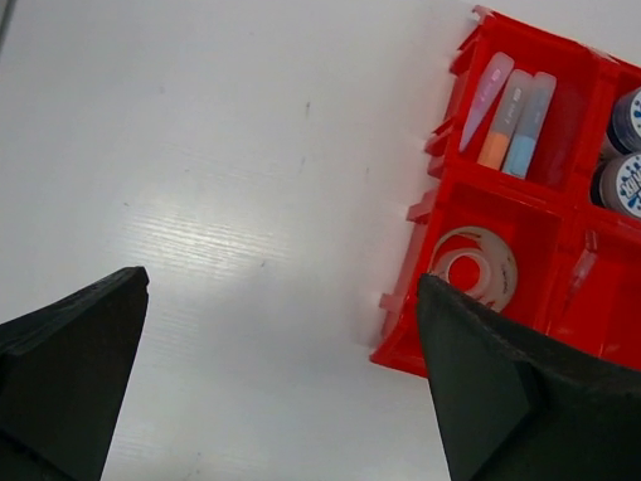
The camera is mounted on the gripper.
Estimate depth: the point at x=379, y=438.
47.2 cm
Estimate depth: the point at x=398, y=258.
48.6 cm
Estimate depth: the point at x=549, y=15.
52.6 cm
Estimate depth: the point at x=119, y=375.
12.7 cm
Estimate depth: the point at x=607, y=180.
45.2 cm
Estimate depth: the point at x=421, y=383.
48.1 cm
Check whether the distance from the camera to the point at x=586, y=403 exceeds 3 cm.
Yes
